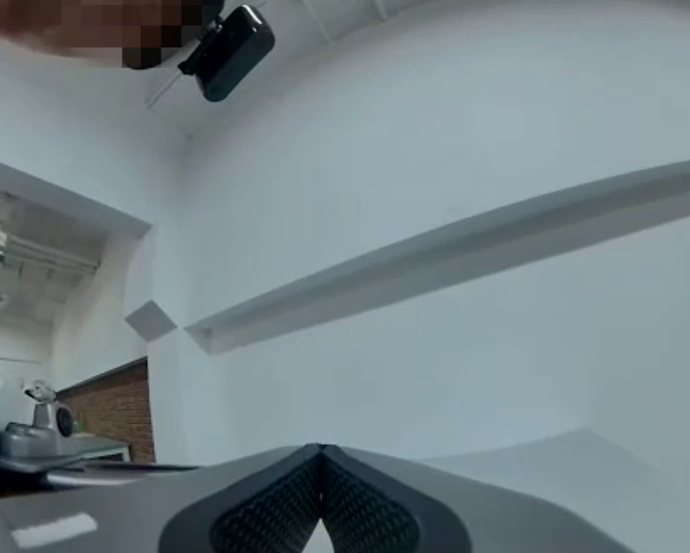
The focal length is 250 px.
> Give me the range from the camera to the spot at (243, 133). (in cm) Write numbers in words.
One hundred sixty-three centimetres.
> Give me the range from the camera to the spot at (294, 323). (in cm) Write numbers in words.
One hundred fifteen centimetres.
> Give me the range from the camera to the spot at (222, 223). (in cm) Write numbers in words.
One hundred thirty-eight centimetres.
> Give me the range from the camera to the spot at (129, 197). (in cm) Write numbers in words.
One hundred twenty-five centimetres.
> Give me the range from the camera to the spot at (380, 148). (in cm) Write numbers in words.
One hundred nine centimetres.
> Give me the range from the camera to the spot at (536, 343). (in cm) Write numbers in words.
Seventy-four centimetres.
